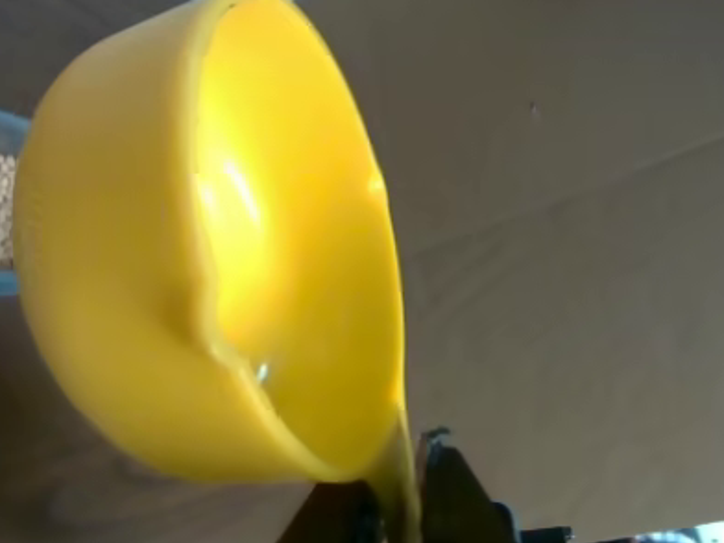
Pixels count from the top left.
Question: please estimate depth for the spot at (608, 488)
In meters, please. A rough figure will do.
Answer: 0.69 meters.

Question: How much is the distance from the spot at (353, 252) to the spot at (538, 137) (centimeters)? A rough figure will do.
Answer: 61 centimeters.

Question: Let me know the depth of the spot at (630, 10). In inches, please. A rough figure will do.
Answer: 25 inches.

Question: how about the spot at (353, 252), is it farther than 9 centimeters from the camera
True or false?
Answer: True.

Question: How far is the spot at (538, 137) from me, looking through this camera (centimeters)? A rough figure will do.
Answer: 71 centimeters.

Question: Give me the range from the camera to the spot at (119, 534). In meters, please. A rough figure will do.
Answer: 0.47 meters.

